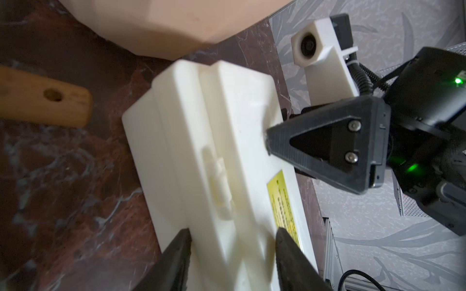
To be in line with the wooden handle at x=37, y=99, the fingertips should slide 9.1cm left.
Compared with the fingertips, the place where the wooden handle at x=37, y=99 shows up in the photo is higher.
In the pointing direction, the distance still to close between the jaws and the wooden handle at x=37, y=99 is 1.5cm.
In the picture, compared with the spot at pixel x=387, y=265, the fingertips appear higher.
